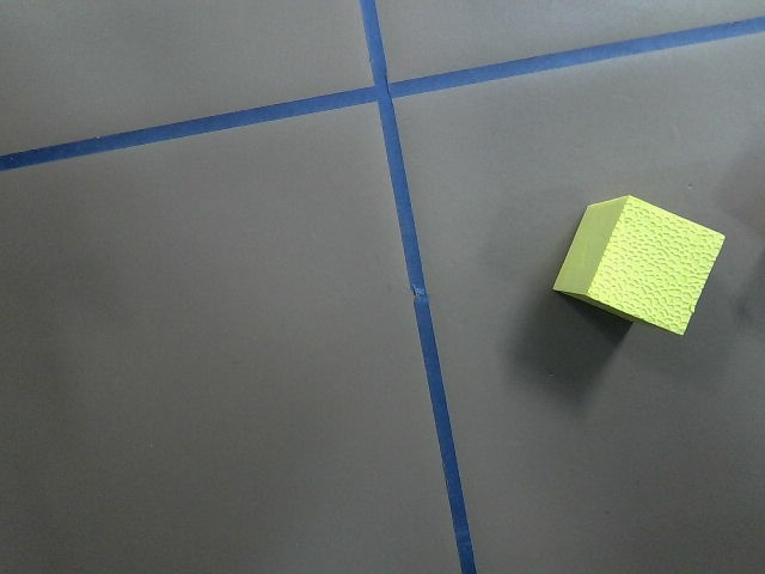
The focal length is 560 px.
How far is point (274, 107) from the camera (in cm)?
36.4
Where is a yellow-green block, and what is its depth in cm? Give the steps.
Pixel: (638, 262)
Endpoints: (574, 234), (702, 289)
Size in pixels = √((702 - 574)² + (289 - 234)²) = 139 px
Real size ≈ 8.3 cm
Depth = focal length · real size / size in pixels = 560 · 8.3 / 139 = 33.4 cm
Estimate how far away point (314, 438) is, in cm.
37.3
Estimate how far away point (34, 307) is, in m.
0.368
